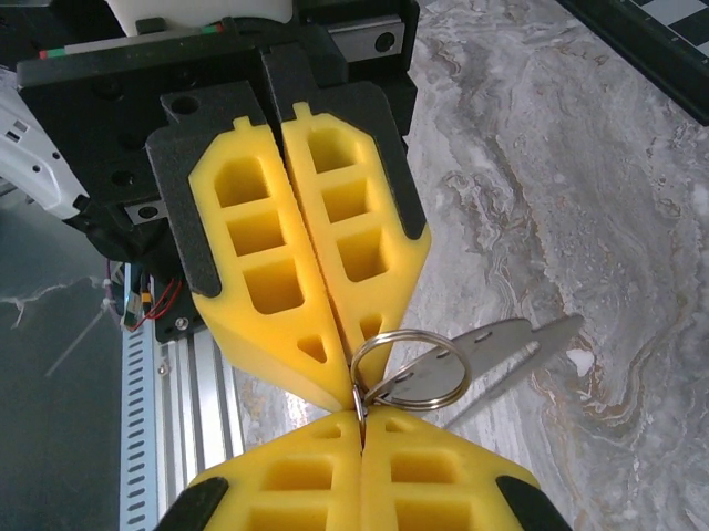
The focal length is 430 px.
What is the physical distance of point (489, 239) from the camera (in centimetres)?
41.0

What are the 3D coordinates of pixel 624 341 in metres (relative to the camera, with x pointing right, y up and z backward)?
(0.209, -0.059, -0.334)

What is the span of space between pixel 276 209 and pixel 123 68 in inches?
1.89

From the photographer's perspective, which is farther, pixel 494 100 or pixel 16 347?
pixel 16 347

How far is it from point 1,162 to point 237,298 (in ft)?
1.204

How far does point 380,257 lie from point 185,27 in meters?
0.091

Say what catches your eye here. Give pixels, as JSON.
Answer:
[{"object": "flat metal tag", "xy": [504, 345]}, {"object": "keyring", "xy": [421, 395]}]

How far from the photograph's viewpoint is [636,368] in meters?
0.322

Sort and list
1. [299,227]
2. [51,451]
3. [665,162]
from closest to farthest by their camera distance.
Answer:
[299,227]
[665,162]
[51,451]

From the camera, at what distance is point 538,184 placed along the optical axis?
422mm

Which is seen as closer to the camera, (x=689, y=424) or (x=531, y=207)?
(x=689, y=424)

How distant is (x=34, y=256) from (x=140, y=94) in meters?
0.643

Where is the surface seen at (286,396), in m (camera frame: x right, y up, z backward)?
(-0.064, -0.120, -0.396)

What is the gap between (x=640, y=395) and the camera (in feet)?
1.029

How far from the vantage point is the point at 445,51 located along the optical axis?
0.554 m

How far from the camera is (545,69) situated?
0.489m

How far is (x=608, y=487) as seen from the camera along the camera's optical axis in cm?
29.4

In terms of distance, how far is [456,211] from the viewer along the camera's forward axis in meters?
0.435
